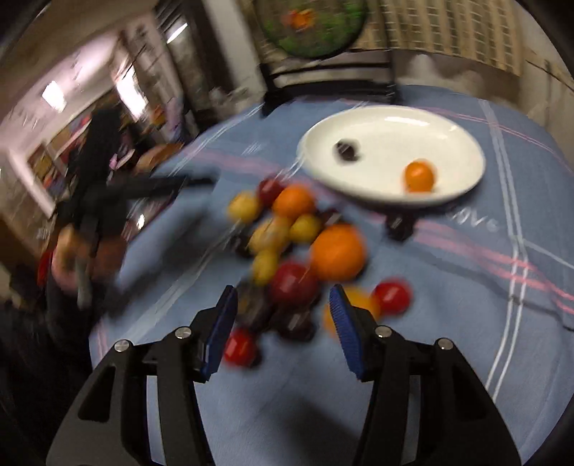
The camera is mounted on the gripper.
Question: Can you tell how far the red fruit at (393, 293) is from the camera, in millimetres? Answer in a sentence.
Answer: From where the picture was taken, the red fruit at (393, 293) is about 137 millimetres away.

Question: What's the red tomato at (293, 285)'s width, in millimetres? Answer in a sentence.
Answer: The red tomato at (293, 285) is roughly 36 millimetres across.

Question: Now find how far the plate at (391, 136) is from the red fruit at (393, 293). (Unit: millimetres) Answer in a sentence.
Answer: distance from the red fruit at (393, 293) to the plate at (391, 136) is roughly 264 millimetres

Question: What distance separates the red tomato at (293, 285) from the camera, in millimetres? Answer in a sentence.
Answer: The image puts the red tomato at (293, 285) at a depth of 158 millimetres.

